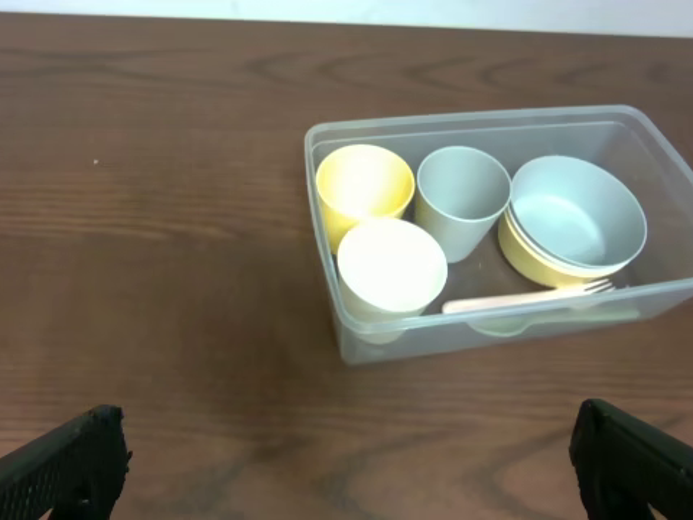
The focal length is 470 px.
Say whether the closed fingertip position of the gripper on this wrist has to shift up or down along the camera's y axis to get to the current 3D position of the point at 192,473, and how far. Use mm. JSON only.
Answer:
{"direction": "down", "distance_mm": 116}

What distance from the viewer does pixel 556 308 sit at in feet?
1.039

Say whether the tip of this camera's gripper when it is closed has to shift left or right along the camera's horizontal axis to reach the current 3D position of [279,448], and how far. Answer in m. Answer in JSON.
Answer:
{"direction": "left", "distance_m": 0.047}

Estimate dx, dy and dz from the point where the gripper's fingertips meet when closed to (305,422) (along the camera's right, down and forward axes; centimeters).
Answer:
(-2.9, 8.8, 25.7)

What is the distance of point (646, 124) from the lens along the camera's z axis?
0.414 metres

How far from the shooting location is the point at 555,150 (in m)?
0.448

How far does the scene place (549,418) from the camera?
1.212ft

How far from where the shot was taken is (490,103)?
22.27 inches

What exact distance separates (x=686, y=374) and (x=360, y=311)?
0.985ft

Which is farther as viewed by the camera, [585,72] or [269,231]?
[585,72]

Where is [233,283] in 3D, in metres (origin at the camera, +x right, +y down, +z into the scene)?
(-0.099, 0.021, 0.408)

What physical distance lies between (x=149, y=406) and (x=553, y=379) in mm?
321

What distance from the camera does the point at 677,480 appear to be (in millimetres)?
66

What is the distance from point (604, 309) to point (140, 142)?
46.0 centimetres

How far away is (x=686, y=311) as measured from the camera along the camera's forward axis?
17.07 inches

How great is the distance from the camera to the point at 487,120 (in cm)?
40.7

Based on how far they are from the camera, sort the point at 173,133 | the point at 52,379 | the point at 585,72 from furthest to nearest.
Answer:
the point at 585,72 > the point at 173,133 > the point at 52,379

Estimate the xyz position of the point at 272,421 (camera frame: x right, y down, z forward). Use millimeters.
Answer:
(-56, 121, 350)

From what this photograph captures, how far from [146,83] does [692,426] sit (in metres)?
0.630

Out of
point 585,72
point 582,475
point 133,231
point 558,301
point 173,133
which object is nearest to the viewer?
point 582,475

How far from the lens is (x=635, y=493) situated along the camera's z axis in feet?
0.253

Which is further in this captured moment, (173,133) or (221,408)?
(173,133)

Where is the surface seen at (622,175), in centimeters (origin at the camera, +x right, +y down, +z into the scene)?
(25.9, -7.9, 44.1)

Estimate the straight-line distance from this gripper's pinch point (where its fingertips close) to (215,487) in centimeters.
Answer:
27.4

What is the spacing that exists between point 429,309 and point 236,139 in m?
0.272

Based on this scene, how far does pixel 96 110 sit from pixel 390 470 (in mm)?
470
